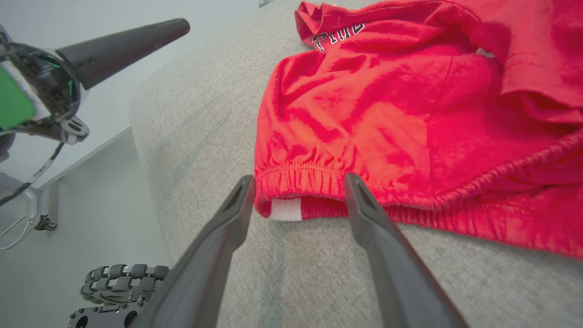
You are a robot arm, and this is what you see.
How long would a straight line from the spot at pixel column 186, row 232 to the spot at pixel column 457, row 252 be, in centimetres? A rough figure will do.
roughly 18 cm
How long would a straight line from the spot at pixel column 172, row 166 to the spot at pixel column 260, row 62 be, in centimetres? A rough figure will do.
roughly 16 cm
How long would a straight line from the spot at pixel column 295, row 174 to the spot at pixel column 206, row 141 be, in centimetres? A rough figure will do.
roughly 14 cm
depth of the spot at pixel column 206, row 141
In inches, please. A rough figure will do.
roughly 9 in
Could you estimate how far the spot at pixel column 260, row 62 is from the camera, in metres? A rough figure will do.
roughly 0.27 m
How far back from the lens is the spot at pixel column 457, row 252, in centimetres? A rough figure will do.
roughly 10 cm
